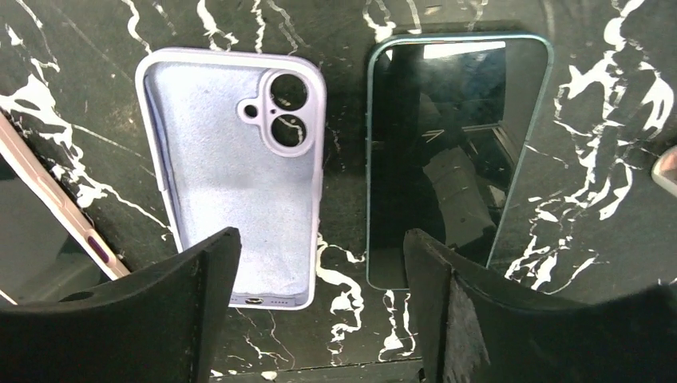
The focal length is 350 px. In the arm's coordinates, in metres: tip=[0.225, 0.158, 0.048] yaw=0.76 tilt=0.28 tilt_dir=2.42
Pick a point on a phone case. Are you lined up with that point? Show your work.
Phone case: pixel (240, 181)
Spot straight below the gripper: (324, 190)
Error right in the picture ≈ -0.043 m
Error up in the picture ≈ 0.006 m
Picture right, in the arm's axes = (cos(yaw), sin(yaw)) = (cos(0.76), sin(0.76)) = (0.725, 0.689)
Picture up, in the arm's axes = (-sin(yaw), cos(yaw)) = (-0.689, 0.725)
Move = error right · picture right + error up · picture up = -0.043 · (0.725, 0.689) + 0.006 · (-0.689, 0.725) = (-0.035, -0.025) m
Goal = tip + move = (0.225, 0.158) + (-0.035, -0.025) = (0.190, 0.133) m
Distance to move = √((-0.035)² + (-0.025)²) = 0.043 m
Lined up (within 0.02 m)? 0.043 ≥ 0.02, so no
